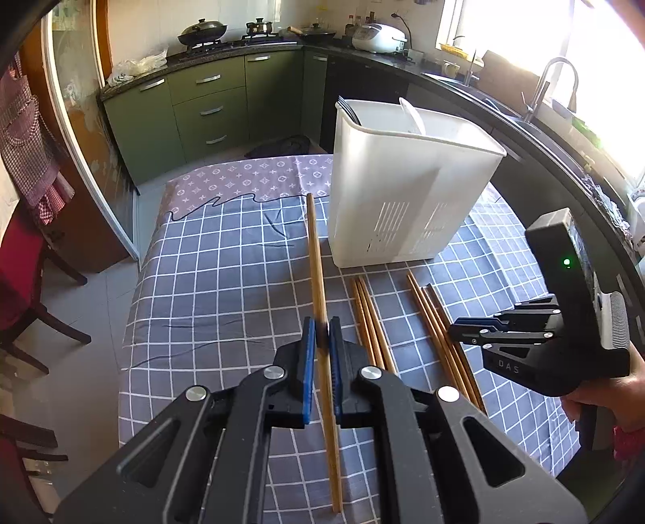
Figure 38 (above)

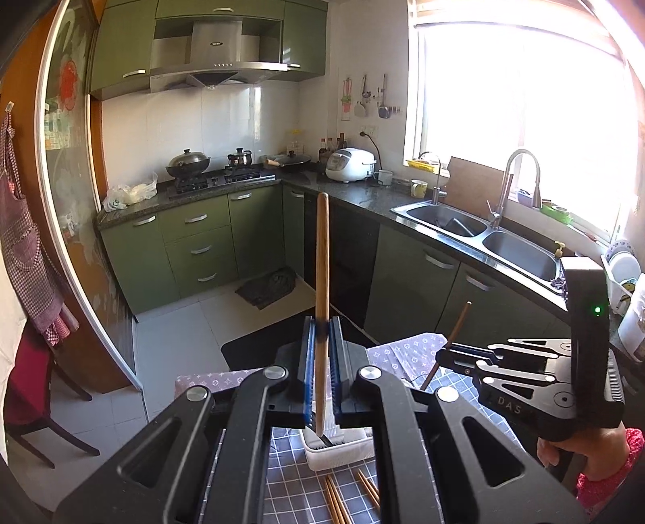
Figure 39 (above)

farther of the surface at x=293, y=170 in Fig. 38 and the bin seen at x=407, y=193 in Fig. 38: surface at x=293, y=170 in Fig. 38
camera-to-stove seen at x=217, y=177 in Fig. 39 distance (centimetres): 162
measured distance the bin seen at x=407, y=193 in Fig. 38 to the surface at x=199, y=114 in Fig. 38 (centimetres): 156
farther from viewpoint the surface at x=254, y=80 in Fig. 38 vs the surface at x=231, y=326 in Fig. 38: surface at x=254, y=80 in Fig. 38
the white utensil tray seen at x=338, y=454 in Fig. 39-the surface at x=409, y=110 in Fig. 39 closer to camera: white utensil tray seen at x=338, y=454 in Fig. 39
